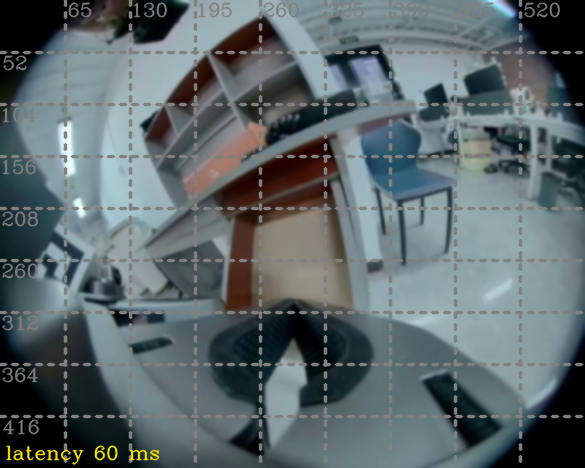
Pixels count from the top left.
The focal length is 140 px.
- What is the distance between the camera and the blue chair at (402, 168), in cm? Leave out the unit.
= 74.7
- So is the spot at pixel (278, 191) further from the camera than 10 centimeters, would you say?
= yes
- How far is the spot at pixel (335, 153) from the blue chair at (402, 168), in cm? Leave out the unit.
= 97.3
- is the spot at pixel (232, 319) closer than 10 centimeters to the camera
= yes
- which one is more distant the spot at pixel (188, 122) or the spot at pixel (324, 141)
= spot at pixel (188, 122)
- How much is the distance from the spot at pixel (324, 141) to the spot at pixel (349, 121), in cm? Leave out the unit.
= 5.6
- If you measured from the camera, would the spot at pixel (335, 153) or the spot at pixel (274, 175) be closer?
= spot at pixel (335, 153)
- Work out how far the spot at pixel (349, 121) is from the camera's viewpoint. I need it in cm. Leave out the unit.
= 9.3
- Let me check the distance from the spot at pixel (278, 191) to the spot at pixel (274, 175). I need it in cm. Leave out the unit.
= 2.5
